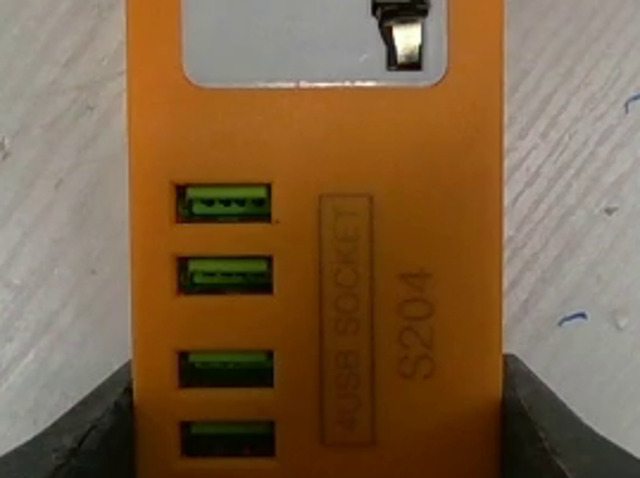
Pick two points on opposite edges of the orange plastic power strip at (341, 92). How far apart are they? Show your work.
Physical size ≈ 4.8 cm
Endpoints: (129, 92), (500, 92)
Size in the image = 500 − 129 = 371 px
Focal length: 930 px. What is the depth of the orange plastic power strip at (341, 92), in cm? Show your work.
Depth = focal length × physical size ÷ size in the image = 930 × 4.8 ÷ 371 = 12.0 cm
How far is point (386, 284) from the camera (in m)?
0.12
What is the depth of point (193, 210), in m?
0.12
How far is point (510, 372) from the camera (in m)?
0.13
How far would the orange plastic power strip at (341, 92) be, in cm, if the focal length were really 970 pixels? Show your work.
Depth = focal length × physical size ÷ size in the image = 970 × 4.8 ÷ 371 = 12.5 cm
